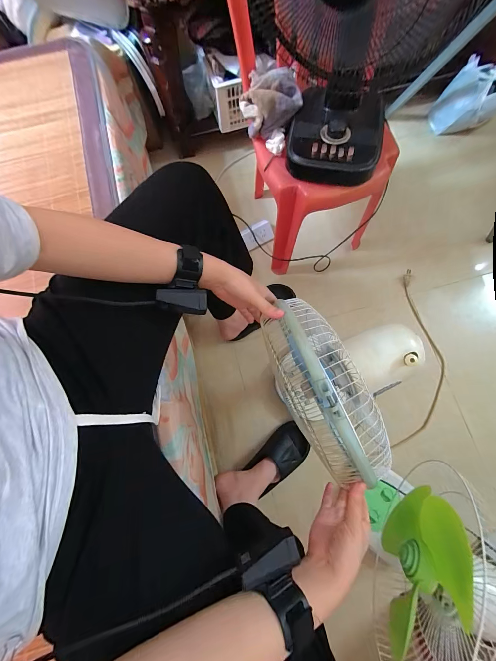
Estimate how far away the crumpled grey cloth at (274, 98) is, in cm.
58.0
